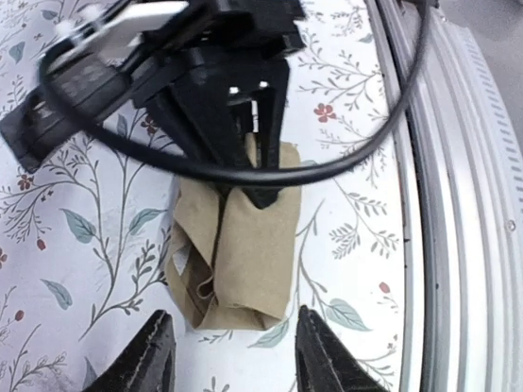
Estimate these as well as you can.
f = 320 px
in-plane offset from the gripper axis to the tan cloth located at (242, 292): 3mm to the right, 28mm down
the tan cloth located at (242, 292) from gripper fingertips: 47mm
